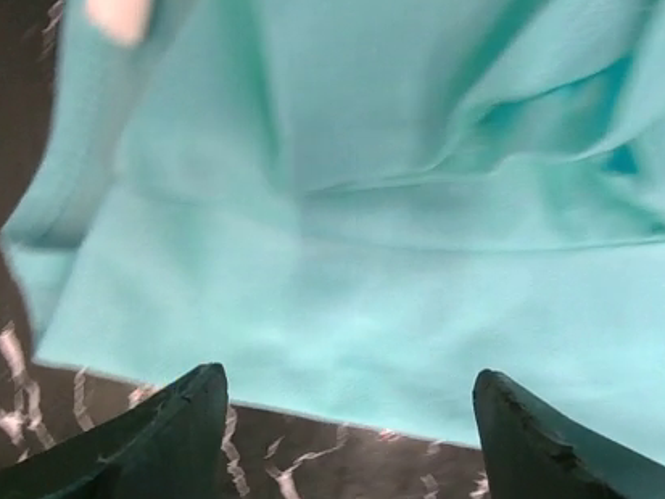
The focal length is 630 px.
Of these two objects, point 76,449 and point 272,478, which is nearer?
point 76,449

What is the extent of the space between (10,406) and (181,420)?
0.520 ft

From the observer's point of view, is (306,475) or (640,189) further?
(306,475)

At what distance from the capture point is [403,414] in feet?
0.750

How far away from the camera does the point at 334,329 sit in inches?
8.56

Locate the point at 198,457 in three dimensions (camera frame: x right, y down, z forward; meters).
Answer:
(-0.027, 0.042, 0.125)

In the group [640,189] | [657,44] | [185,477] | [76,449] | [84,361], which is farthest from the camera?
[84,361]

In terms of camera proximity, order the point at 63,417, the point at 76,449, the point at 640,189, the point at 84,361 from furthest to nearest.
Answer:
the point at 63,417 > the point at 84,361 > the point at 640,189 > the point at 76,449

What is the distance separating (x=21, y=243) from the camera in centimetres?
21.2

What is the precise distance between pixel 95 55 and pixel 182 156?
0.043 metres

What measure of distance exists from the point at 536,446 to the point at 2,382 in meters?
0.208

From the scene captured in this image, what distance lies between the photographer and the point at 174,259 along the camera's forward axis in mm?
208

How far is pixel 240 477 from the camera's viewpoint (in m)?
0.244

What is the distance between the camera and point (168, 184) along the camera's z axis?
0.641 ft

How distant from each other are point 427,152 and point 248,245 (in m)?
0.065

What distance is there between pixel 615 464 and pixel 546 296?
0.446 feet

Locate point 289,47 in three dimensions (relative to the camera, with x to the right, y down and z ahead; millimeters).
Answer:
(-12, -57, 184)

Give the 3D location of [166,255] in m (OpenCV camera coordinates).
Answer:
(-0.054, 0.002, 0.207)

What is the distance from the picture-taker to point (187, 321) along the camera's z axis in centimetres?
21.6

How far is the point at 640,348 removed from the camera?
0.221 meters

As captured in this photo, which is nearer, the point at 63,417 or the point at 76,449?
the point at 76,449

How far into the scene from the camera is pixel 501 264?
0.703 ft

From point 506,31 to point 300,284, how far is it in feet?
0.328
